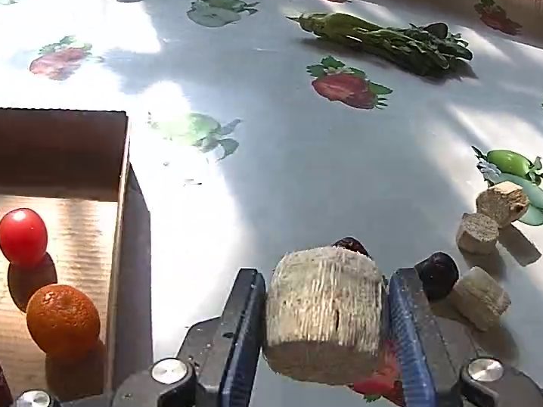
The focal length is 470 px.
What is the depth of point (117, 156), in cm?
28.1
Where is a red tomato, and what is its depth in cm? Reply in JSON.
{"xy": [20, 231], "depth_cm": 19.9}
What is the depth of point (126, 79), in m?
0.368
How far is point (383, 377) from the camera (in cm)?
21.3
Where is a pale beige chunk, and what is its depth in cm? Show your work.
Pixel: (327, 293)
Edge pixels: (266, 314), (382, 316)
Span in the image = sqrt((382 - 266)**2 + (316 - 314)**2) = 116 px
True span ~ 2.7 cm
Distance = focal length * true span / span in the image = 470 * 2.7 / 116 = 10.9 cm
